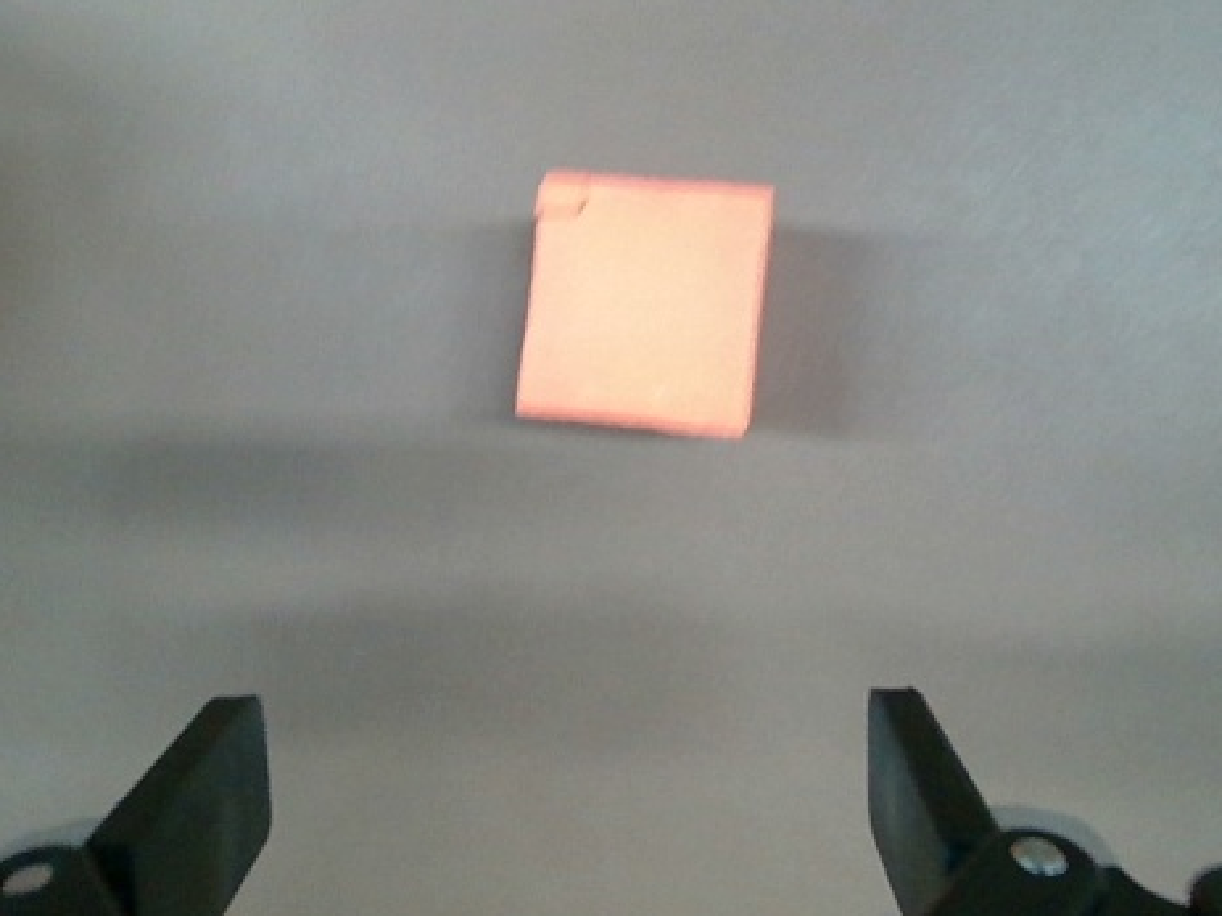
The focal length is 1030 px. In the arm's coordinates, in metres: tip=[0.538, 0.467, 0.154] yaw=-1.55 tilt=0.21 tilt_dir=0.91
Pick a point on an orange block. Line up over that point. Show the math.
Orange block: pixel (650, 265)
Where the gripper would land: (680, 536)
Error right in the image ≈ 0.000 m
Error up in the image ≈ 0.080 m
Image right, in the arm's axes = (cos(yaw), sin(yaw)) = (cos(-1.55), sin(-1.55)) = (0.021, -1.000)
Image up, in the arm's axes = (-sin(yaw), cos(yaw)) = (1.000, 0.021)
Move = error right × image right + error up × image up = 0.000 × (0.021, -1.000) + 0.080 × (1.000, 0.021) = (0.080, 0.002) m
New position = tip + move = (0.538, 0.467) + (0.080, 0.002) = (0.618, 0.469) m
Length of the move = √(0.080² + 0.002²) = 0.080 m
Lined up already (within 0.02 m)? 0.080 ≥ 0.02, so no
